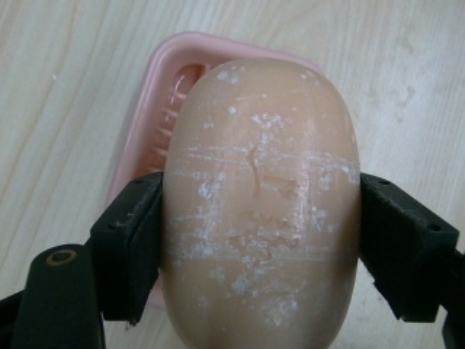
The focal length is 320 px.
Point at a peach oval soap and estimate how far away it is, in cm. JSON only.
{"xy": [262, 176], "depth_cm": 7.6}
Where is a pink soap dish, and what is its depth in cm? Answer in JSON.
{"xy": [192, 53], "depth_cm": 14.6}
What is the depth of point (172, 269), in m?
0.081
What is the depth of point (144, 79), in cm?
14.3
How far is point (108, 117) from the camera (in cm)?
17.3
